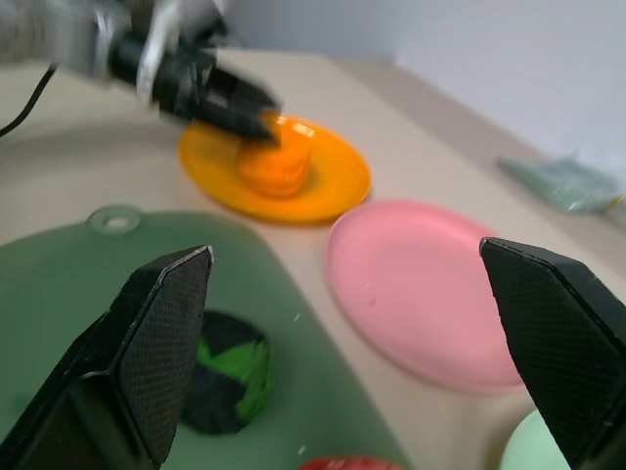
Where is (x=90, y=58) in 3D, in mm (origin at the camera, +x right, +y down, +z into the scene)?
(-170, -137, 298)

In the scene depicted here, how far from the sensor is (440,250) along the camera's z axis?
36.6cm

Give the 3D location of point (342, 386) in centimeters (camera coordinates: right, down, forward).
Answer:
(2.2, 9.5, 24.1)

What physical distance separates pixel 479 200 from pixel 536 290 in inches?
16.70

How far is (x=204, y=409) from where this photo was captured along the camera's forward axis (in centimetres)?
18.8

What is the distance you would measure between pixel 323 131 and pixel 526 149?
1.186 feet

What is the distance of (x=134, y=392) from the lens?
6.0cm

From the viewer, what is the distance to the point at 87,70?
305 millimetres

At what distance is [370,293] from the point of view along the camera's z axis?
12.00 inches

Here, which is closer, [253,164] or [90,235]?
[90,235]

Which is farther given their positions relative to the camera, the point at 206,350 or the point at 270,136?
the point at 270,136

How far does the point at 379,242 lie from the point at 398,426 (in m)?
0.165

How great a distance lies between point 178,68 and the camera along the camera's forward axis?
30.4cm

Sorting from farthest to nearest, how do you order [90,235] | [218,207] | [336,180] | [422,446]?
[336,180] → [218,207] → [90,235] → [422,446]

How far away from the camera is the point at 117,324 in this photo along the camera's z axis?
0.205 feet

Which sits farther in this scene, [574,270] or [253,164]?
[253,164]

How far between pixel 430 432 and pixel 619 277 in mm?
314

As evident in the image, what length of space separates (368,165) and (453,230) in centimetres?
13.5

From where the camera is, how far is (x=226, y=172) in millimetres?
374

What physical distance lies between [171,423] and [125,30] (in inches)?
12.52

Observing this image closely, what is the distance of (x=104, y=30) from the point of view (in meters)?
0.289

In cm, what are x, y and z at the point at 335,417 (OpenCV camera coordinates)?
(1.6, 10.8, 22.5)

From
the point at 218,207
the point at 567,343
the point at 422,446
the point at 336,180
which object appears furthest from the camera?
the point at 336,180
